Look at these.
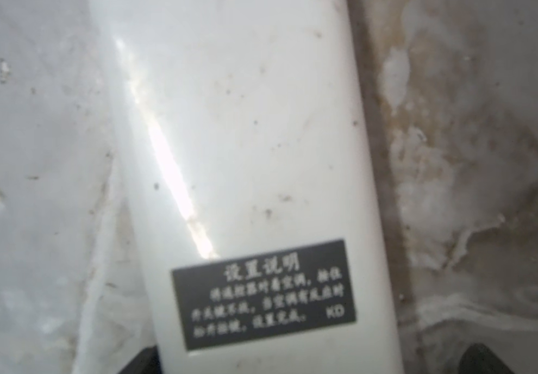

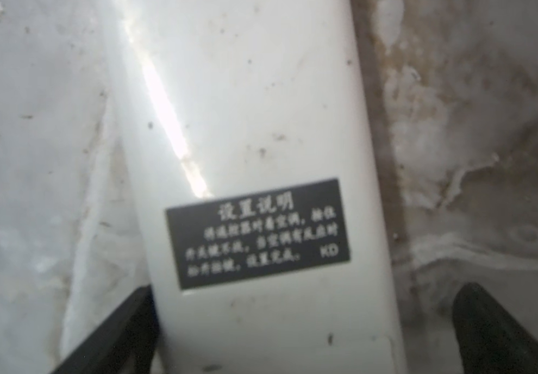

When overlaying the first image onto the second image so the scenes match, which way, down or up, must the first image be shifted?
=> up
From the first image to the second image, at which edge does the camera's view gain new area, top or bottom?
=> bottom
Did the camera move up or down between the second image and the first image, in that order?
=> up
